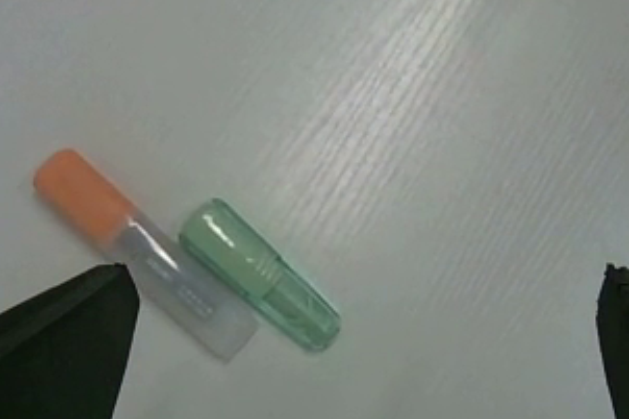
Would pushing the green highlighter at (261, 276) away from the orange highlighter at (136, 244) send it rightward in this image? Yes.
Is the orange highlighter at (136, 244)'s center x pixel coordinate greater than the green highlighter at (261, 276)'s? No.
